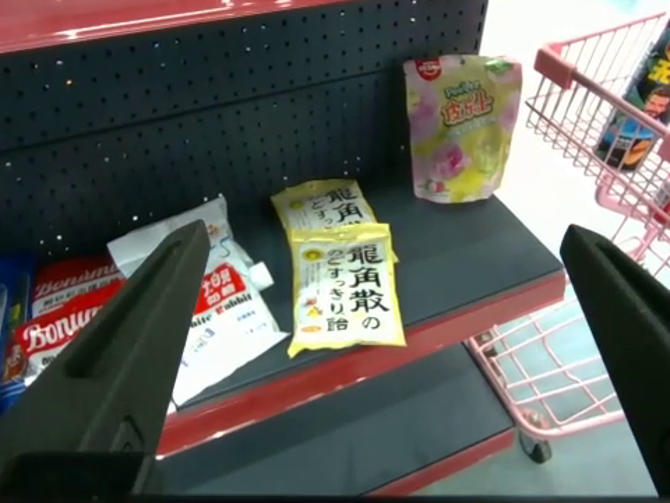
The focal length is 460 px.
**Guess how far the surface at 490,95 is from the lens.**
Roughly 24.7 inches.

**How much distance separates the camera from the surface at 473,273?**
Somewhere near 23.6 inches.

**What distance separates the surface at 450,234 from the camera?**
Its depth is about 25.5 inches.

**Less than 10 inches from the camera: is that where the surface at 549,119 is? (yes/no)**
No.

